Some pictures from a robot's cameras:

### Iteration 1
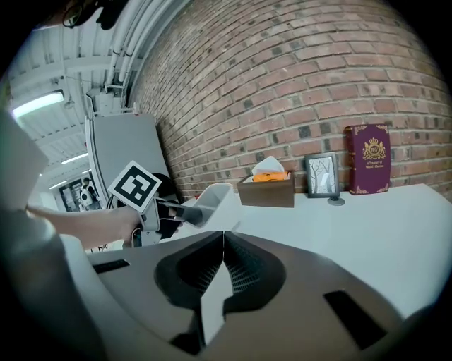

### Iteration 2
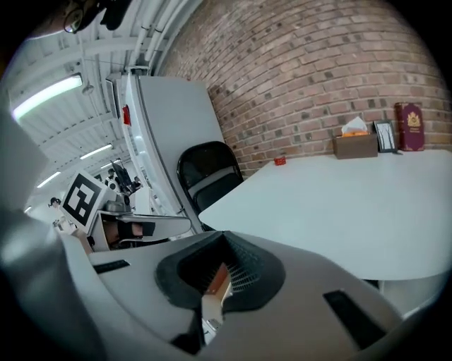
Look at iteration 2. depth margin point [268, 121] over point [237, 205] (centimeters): 27.8
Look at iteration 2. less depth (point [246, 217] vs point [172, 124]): point [246, 217]
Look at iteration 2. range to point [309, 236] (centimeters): 14.6
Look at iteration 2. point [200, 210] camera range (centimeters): 57.6
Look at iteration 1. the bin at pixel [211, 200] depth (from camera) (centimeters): 29.0
